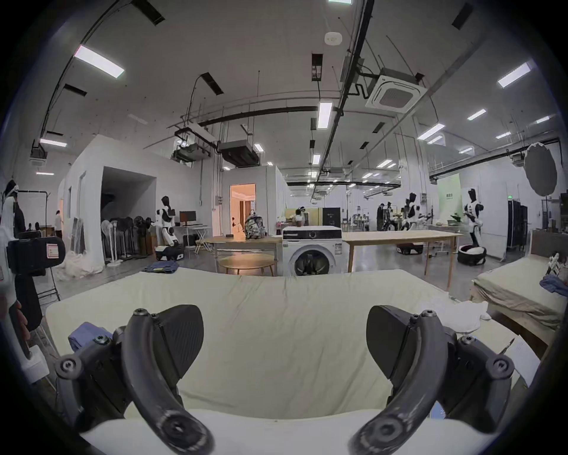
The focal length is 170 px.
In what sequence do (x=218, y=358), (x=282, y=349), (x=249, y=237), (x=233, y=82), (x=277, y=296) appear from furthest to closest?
(x=233, y=82) > (x=249, y=237) > (x=277, y=296) > (x=282, y=349) > (x=218, y=358)

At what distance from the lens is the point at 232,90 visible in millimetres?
4256

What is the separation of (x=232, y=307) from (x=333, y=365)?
1.680ft

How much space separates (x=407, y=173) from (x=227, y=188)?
751.1cm

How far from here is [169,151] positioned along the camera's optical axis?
518.2 centimetres

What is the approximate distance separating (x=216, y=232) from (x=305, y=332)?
6.51 meters

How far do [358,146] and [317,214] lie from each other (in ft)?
15.08

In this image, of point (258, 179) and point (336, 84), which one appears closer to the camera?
point (336, 84)

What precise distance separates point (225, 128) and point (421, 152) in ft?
27.05

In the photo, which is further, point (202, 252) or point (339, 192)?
point (339, 192)

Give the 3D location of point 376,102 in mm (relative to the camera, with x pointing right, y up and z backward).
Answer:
(1882, 2562, -2465)

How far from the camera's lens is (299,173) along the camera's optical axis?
885.0 centimetres

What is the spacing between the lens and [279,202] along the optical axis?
7.27 m

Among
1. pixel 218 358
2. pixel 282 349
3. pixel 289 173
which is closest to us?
pixel 218 358

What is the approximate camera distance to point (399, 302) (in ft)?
2.03

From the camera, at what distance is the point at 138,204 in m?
4.21

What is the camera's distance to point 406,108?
92.95 inches

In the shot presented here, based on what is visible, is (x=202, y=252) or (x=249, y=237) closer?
(x=249, y=237)

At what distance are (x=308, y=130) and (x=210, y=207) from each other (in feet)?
19.24

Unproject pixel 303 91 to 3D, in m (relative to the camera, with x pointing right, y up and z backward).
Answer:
(0.656, 4.540, -4.382)

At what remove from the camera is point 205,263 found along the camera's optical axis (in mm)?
3566

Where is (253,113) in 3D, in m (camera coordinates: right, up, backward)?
(-0.835, 3.072, -3.839)

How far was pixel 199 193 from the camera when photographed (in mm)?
6150
